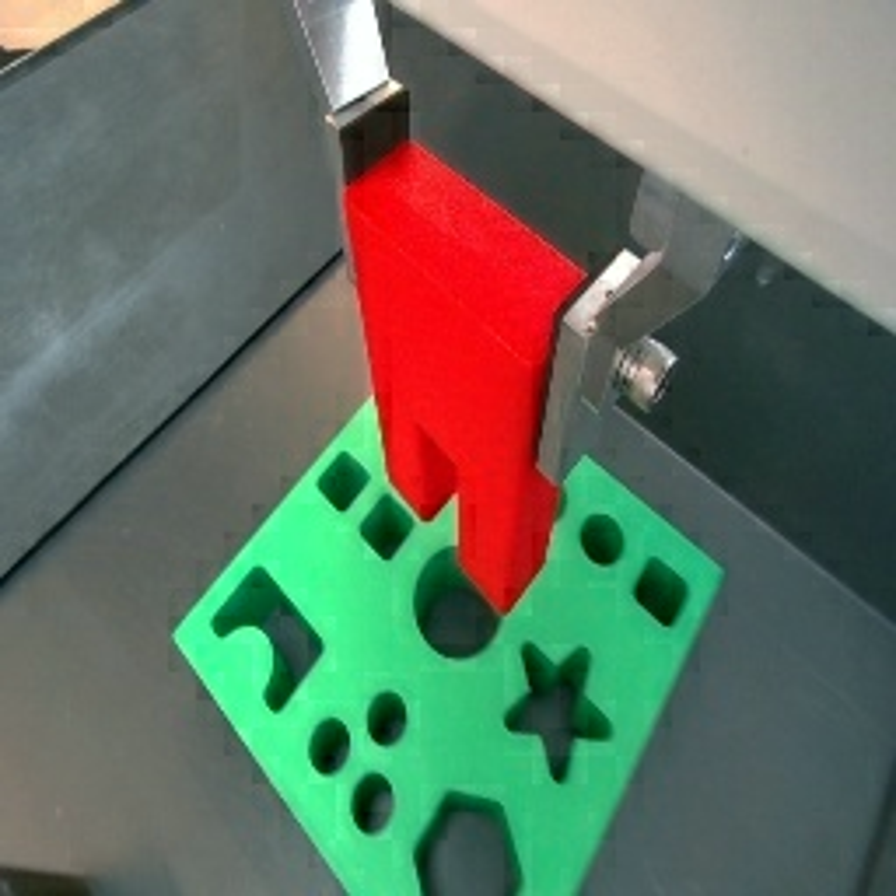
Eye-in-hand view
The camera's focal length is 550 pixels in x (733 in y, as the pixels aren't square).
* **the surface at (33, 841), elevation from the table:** 0 centimetres
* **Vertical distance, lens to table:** 35 centimetres
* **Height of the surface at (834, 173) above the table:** 31 centimetres
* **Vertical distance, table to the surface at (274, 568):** 5 centimetres
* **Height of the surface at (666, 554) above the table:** 5 centimetres
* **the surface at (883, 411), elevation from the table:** 9 centimetres
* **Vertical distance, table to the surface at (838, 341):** 11 centimetres
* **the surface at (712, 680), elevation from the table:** 0 centimetres
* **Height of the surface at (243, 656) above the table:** 5 centimetres
